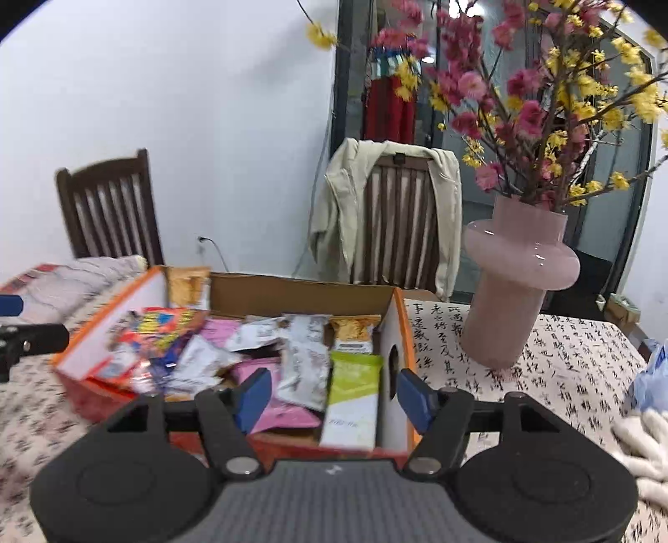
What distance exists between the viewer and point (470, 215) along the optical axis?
1.906 m

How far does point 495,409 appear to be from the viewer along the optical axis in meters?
0.081

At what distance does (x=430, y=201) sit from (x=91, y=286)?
1045 millimetres

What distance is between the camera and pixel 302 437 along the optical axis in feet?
0.791

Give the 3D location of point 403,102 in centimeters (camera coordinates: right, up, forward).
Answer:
(26.5, 76.8, 99.9)

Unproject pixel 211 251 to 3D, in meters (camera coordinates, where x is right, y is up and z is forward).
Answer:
(-0.659, 0.267, 1.550)

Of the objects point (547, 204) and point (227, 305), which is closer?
point (547, 204)

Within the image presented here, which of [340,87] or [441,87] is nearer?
[441,87]

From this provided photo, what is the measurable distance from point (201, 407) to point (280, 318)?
0.283 meters

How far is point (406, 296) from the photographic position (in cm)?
106.3

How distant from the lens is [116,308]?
0.290m

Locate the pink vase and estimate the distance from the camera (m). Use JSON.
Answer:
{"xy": [518, 284], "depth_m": 0.276}

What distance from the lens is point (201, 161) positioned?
1.300 meters

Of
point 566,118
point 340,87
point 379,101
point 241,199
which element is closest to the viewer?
point 566,118

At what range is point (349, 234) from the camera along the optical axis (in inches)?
40.61

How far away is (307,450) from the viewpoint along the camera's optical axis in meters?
0.172

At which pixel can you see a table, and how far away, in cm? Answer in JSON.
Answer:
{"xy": [543, 376], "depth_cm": 32.3}

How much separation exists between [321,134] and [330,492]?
5.569 feet

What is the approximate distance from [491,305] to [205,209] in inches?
57.64
